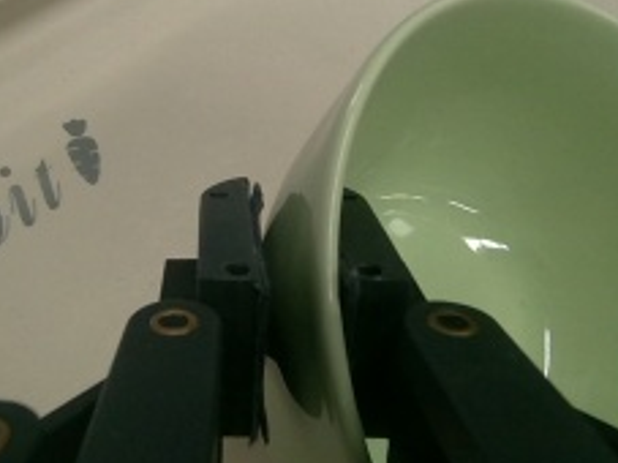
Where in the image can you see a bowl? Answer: column 564, row 224
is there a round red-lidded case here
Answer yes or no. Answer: no
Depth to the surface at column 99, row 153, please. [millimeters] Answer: 156
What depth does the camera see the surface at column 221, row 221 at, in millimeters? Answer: 89
